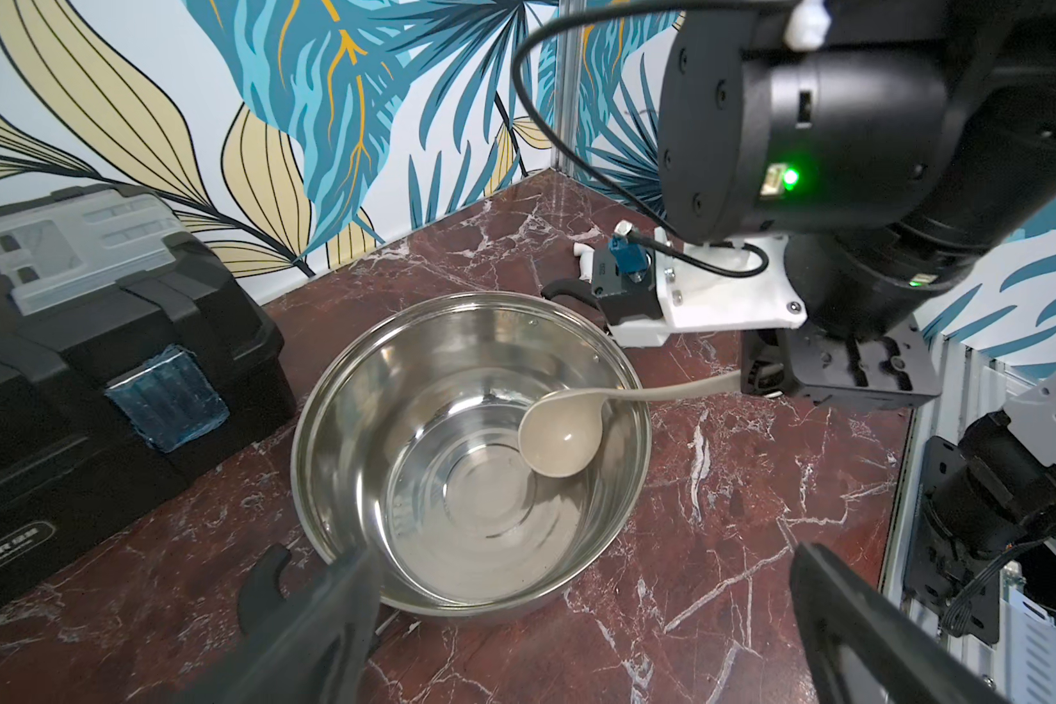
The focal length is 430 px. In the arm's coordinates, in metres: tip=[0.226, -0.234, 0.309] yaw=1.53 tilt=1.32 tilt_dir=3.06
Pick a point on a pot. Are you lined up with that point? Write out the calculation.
Pot: at (343, 413)
Going straight down, the gripper lands: below the picture
Gap right in the picture ≈ -0.165 m
Gap up in the picture ≈ 0.171 m
Picture right, in the arm's axes = (cos(yaw), sin(yaw)) = (cos(1.53), sin(1.53)) = (0.041, 0.999)
Picture up, in the arm's axes = (-sin(yaw), cos(yaw)) = (-0.999, 0.041)
Move = gap right × picture right + gap up × picture up = -0.165 × (0.041, 0.999) + 0.171 × (-0.999, 0.041) = (-0.178, -0.158) m
New position = tip + move = (0.226, -0.234) + (-0.178, -0.158) = (0.048, -0.392) m
Length of the move = √((-0.178)² + (-0.158)²) = 0.238 m
Lined up (within 0.02 m)? 0.238 ≥ 0.02, so no
